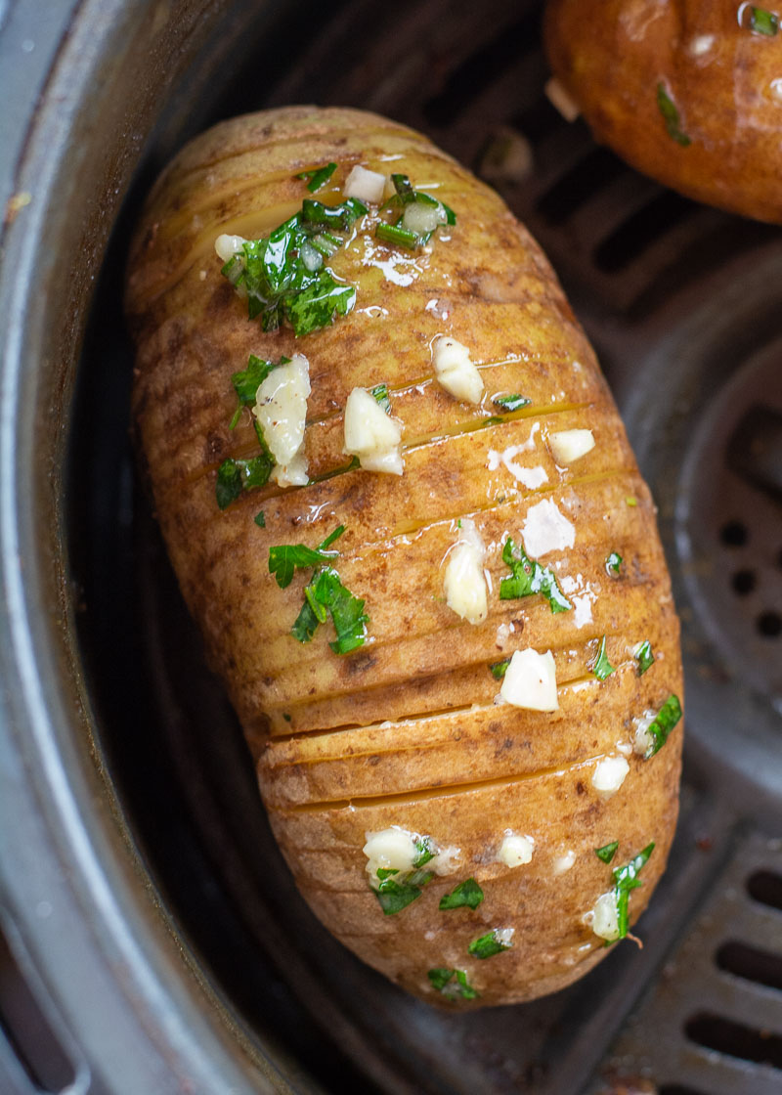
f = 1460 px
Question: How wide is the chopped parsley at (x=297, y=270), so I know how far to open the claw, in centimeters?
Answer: I'd say 1.7 centimeters.

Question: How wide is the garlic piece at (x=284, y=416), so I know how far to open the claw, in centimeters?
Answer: I'd say 0.7 centimeters.

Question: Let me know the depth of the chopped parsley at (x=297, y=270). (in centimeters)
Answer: It's about 19.4 centimeters away.

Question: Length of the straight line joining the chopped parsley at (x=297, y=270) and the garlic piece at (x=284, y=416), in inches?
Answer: Estimated: 0.8 inches.

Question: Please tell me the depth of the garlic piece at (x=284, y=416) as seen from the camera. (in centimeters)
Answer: 19.1 centimeters or so.

